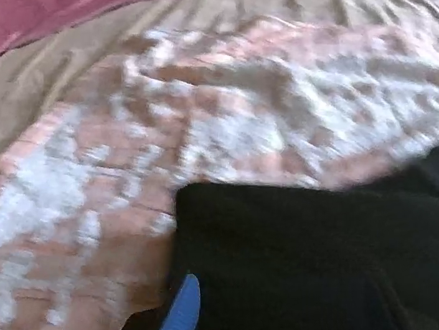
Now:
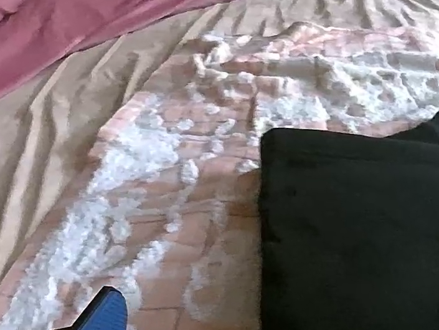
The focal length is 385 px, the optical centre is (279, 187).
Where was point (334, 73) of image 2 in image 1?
[295, 84]
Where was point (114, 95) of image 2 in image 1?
[32, 107]
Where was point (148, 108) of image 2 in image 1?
[63, 127]
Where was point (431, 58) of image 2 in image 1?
[421, 66]
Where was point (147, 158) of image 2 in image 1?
[47, 202]
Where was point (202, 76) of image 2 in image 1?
[131, 85]
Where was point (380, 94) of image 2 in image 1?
[354, 114]
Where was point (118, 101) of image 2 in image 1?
[32, 116]
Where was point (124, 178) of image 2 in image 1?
[15, 231]
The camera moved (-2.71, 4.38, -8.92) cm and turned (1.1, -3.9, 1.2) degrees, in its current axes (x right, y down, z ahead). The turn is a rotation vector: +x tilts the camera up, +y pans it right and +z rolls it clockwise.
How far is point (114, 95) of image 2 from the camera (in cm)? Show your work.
In image 1: (32, 107)
Lens distortion: too large to triangulate
Estimated depth: about 44.9 cm
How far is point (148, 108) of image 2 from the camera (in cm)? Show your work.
In image 1: (63, 127)
Lens distortion: too large to triangulate
Estimated depth: about 40.0 cm
